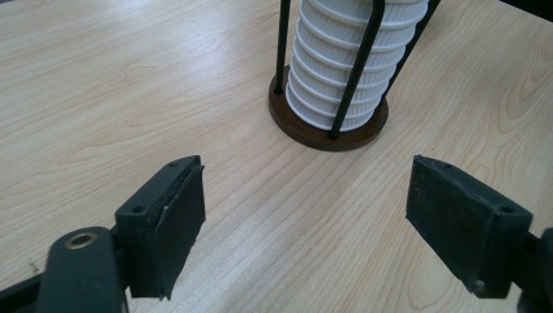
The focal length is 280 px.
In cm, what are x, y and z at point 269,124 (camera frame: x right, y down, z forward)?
(-0.5, -2.6, 23.8)

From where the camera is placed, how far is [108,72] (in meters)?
0.254

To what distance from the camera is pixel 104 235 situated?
6.3cm

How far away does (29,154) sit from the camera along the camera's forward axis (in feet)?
0.648

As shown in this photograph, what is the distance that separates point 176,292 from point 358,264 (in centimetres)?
11.0

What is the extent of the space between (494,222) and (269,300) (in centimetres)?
13.0

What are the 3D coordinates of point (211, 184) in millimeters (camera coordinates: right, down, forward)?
(-45, 20, 200)

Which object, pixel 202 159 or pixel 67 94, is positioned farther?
pixel 67 94

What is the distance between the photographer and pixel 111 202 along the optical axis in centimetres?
18.4

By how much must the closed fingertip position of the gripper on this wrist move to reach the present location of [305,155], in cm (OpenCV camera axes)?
(1.3, -0.7, 11.1)

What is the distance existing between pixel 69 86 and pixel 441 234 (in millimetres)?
286

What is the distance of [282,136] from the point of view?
23.3cm

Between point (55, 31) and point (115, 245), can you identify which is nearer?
point (115, 245)

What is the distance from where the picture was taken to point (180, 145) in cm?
21.6

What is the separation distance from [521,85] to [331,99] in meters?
0.262

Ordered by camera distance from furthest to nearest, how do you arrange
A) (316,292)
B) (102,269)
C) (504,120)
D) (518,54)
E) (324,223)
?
1. (518,54)
2. (504,120)
3. (324,223)
4. (316,292)
5. (102,269)

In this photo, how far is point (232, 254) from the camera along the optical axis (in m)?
0.174

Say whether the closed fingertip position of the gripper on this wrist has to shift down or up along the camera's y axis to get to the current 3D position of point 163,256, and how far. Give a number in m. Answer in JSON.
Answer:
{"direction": "down", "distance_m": 0.018}

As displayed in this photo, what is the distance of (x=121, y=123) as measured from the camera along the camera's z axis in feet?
0.728

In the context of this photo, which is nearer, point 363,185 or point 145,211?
point 145,211

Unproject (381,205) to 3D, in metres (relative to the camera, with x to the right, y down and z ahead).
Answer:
(0.077, 0.036, 0.205)

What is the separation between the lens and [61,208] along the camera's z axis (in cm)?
17.8

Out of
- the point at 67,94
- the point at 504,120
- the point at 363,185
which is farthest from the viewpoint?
the point at 504,120

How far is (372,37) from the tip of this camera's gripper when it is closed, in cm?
9.0

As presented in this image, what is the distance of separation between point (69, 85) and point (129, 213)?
0.785ft

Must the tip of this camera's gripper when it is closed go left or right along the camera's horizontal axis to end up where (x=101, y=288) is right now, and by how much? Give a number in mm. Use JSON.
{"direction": "left", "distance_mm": 41}

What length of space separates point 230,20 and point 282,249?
0.266 m
